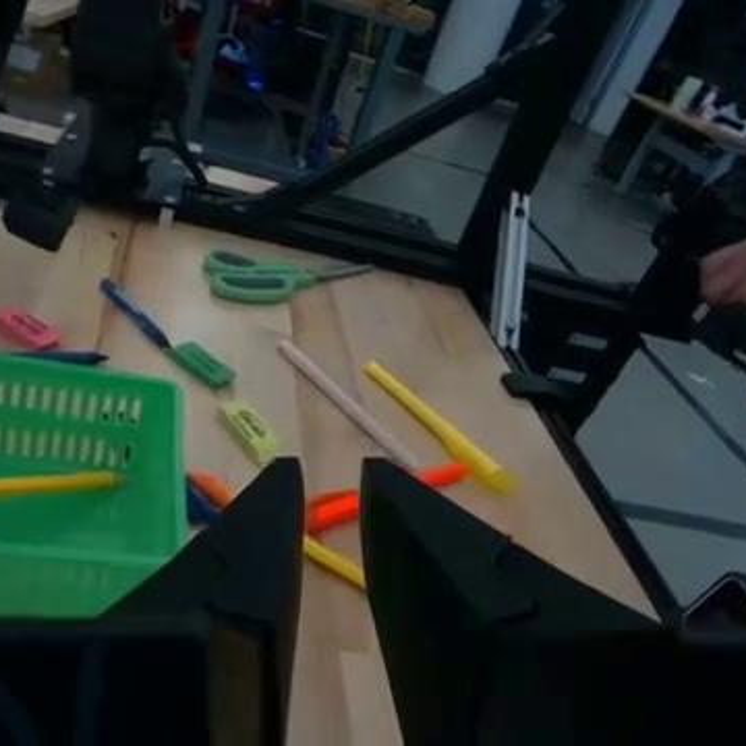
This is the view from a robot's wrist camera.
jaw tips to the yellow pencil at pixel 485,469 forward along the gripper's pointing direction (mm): 279
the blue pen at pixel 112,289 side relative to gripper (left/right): left
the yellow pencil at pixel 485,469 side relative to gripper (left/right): right
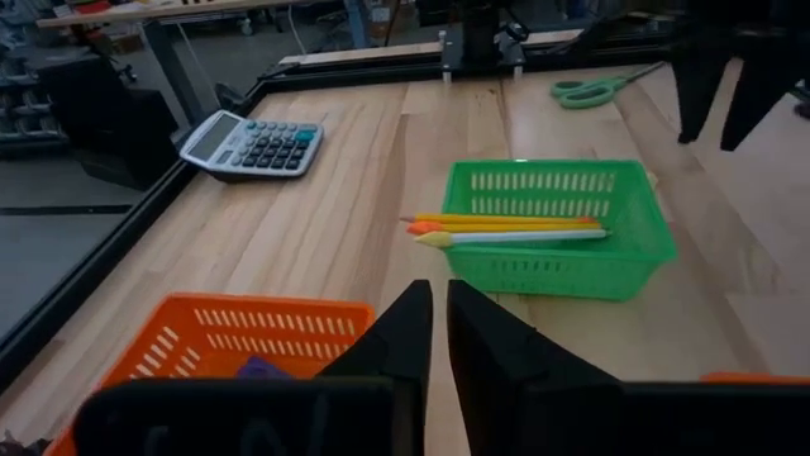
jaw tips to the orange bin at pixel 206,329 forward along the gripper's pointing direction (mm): 152
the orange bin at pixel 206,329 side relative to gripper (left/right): left
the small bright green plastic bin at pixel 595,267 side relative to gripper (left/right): right
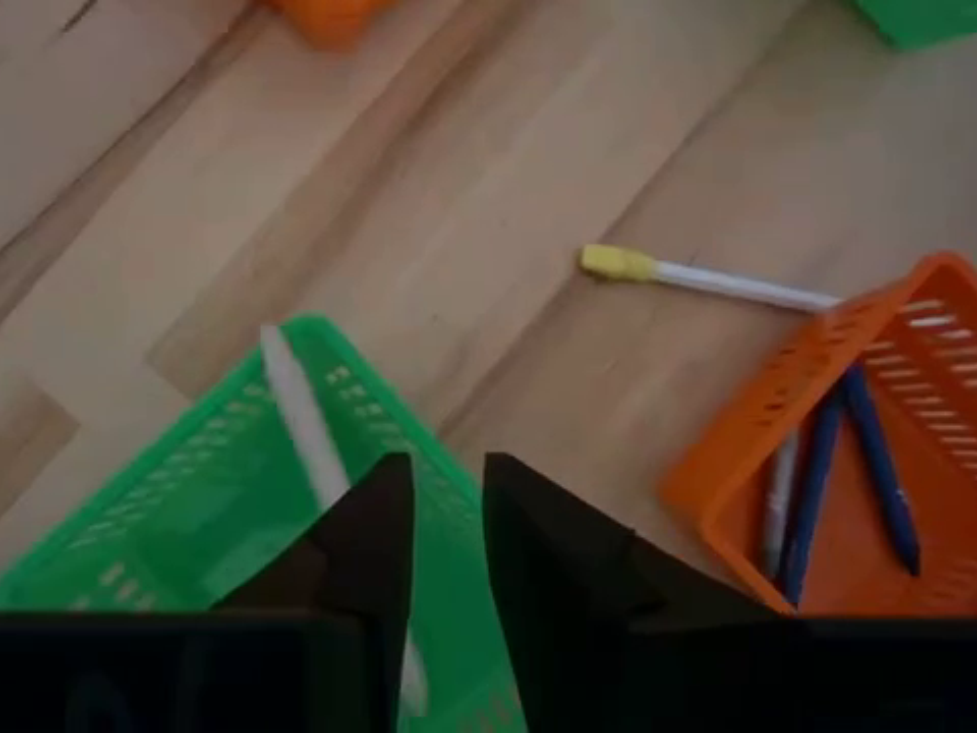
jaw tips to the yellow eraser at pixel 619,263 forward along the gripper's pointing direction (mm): 135
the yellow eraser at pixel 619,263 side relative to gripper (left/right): right
